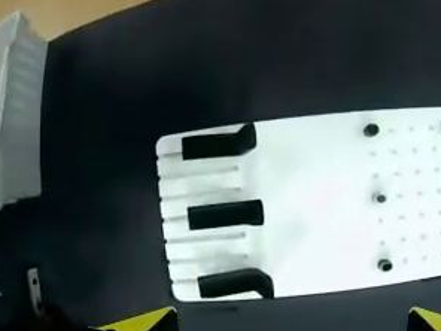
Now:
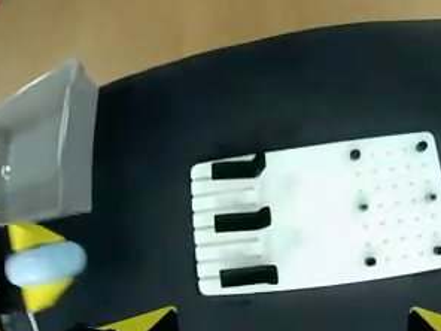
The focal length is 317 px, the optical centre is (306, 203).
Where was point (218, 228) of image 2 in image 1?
[194, 224]
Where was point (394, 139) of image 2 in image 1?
[418, 113]
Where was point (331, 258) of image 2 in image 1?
[337, 260]
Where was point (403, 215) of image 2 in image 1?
[425, 208]
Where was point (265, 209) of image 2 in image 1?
[256, 202]
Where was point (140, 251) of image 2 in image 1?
[101, 246]
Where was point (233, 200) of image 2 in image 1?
[211, 184]
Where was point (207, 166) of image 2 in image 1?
[177, 139]
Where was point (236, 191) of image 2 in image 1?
[215, 172]
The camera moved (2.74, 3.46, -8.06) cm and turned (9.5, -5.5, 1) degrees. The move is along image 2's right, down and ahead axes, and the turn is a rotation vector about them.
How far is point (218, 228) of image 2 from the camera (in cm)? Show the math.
Same point in image 1: (194, 224)
Lens distortion: too large to triangulate
Estimated depth ≈ 33.6 cm
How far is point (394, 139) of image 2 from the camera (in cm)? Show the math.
Same point in image 1: (418, 113)
Lens distortion: too large to triangulate
Estimated depth ≈ 35.6 cm
